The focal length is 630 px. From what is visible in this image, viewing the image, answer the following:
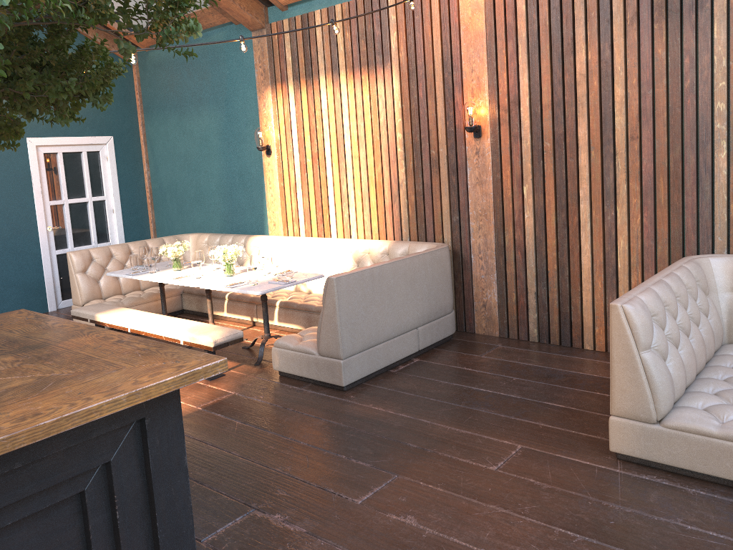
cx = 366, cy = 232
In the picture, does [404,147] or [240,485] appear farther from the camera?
[404,147]

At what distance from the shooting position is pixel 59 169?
8.21m

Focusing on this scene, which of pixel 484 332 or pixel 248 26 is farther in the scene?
pixel 248 26

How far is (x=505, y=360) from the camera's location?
508 cm

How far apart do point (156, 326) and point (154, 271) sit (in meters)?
1.16

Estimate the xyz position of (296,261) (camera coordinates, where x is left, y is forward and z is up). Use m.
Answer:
(0.76, 6.88, -0.32)

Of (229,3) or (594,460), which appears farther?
(229,3)

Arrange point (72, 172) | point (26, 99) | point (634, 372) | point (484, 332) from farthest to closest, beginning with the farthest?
point (72, 172) > point (484, 332) > point (634, 372) > point (26, 99)

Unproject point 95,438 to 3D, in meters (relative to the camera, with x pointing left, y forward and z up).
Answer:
(0.90, 2.10, -0.69)

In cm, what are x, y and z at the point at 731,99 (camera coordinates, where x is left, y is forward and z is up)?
(-248, 430, 90)

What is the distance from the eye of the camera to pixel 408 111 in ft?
19.7

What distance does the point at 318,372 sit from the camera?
15.5 feet

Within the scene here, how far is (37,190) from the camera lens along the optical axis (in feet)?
26.1

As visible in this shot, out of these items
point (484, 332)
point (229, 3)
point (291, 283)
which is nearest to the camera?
point (291, 283)

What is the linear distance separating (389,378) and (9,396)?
3.15 metres

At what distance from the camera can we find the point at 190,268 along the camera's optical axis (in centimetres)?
651

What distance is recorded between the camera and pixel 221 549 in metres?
2.82

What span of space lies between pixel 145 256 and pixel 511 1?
435 centimetres

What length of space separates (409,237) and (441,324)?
1.04 meters

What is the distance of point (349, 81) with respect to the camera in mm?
6418

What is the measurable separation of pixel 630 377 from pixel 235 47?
597 centimetres

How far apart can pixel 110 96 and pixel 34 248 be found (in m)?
5.66

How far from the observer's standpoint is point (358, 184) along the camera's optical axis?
6.53m
